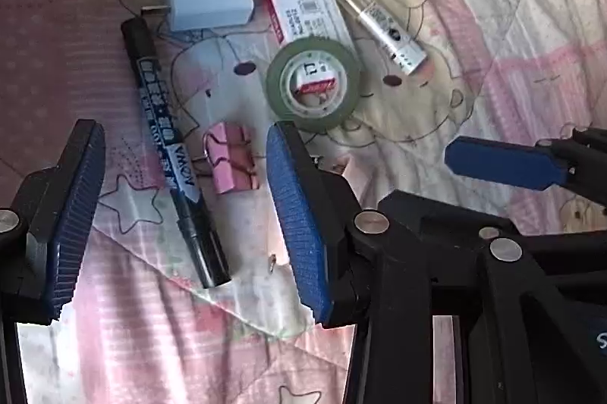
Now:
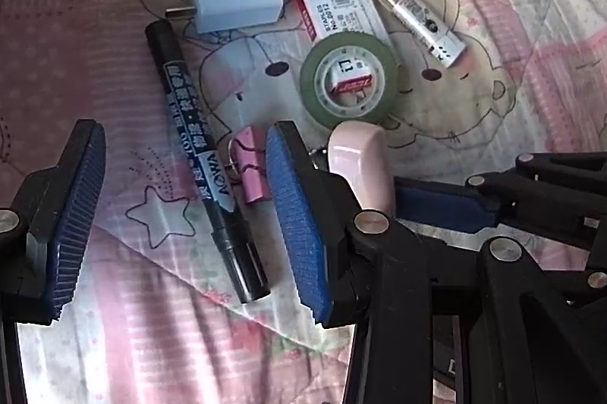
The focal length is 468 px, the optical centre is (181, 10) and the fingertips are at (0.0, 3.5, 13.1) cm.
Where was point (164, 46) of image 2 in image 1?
[138, 42]
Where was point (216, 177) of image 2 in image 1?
[183, 169]
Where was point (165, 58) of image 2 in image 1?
[139, 54]
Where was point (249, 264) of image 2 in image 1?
[211, 251]
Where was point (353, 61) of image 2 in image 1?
[318, 65]
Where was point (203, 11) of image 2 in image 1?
[177, 11]
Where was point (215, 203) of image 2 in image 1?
[181, 193]
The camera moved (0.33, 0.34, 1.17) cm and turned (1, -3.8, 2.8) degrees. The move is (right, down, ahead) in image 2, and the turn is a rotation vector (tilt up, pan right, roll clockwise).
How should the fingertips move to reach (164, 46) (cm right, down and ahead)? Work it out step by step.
Same point in image 1: (138, 42)
Lens distortion: small
Without the rotation = (138, 42) rotated by (-1, 3.8, -2.8) degrees = (171, 51)
Parallax in x = 171 - 164 = 7 px, too small to triangulate
Estimated depth: about 22.0 cm
Right of the camera = (x - centre x) * depth / focal length = (164 - 181) * 22.0 / 468 = -0.8 cm
Down from the camera = (y - centre y) * depth / focal length = (46 - 10) * 22.0 / 468 = 1.7 cm
From the fingertips = (right, down, depth) - fingertips = (-0.8, 1.7, 22.0) - (0.0, 3.5, 13.1) = (-0.8, -1.8, 8.9) cm
Is that point where the fingertips would close? no
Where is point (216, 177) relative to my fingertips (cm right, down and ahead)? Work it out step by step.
Same point in image 1: (183, 169)
Lens distortion: small
Without the rotation = (183, 169) rotated by (-1, 3.8, -2.8) degrees = (222, 178)
Parallax in x = 222 - 216 = 6 px, too small to triangulate
Estimated depth: about 18.8 cm
Right of the camera: about 1.5 cm
Down from the camera: about 7.0 cm
From the fingertips = (right, down, depth) - fingertips = (1.5, 7.0, 18.8) - (0.0, 3.5, 13.1) = (1.5, 3.5, 5.7) cm
Is that point where the fingertips would close? no
